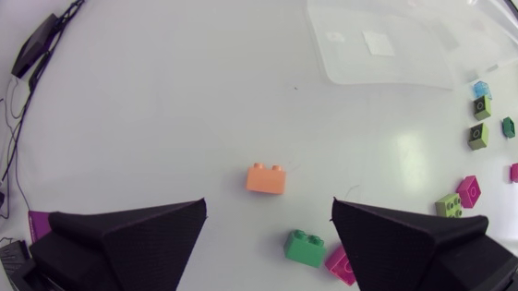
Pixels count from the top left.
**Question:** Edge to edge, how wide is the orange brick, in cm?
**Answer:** 2.0 cm

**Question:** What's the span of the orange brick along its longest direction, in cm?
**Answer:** 3.1 cm

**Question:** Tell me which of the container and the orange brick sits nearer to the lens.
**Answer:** The orange brick

